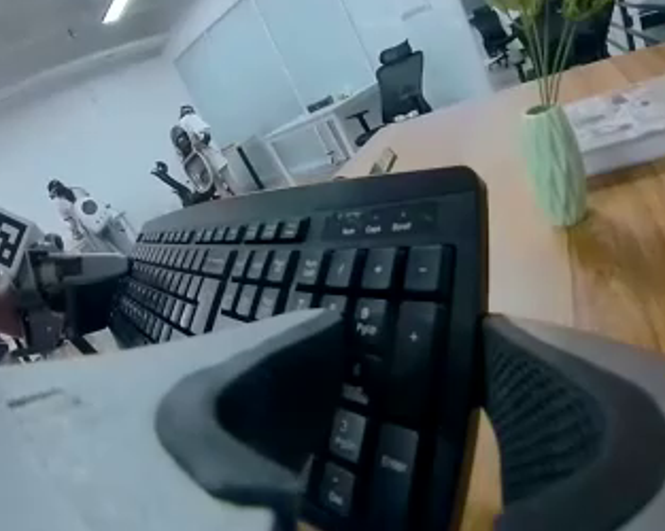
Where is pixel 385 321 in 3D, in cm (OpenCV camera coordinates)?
(1.8, 2.0, 11.3)

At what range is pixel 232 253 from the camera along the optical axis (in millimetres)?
161

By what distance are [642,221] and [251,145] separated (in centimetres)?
482.2

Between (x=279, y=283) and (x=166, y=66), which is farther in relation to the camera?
(x=166, y=66)

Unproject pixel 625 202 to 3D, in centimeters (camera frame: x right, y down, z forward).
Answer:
(28.8, -4.1, 23.4)

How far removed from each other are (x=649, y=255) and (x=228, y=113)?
5147 millimetres

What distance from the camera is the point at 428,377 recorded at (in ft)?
0.342

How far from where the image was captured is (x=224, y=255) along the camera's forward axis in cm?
16.2

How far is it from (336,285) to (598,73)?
2.459ft

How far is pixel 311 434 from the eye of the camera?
111 millimetres

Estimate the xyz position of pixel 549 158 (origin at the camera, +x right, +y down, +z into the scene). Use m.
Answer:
(0.186, -0.083, 0.224)

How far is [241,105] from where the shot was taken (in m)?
4.226

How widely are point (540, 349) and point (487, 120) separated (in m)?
0.646

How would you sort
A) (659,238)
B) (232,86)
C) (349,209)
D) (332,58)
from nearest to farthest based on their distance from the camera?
(349,209), (659,238), (332,58), (232,86)

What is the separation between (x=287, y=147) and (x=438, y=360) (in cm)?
457.2

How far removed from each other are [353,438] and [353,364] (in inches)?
1.01

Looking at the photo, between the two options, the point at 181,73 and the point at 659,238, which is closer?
the point at 659,238

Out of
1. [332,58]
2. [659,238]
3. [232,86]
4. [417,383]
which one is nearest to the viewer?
[417,383]

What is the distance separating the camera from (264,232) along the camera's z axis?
0.491 feet

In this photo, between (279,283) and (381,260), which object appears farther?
(279,283)

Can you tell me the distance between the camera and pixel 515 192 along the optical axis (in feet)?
1.163

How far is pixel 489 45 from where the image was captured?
13.272 feet

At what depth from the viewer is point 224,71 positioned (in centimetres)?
398.4
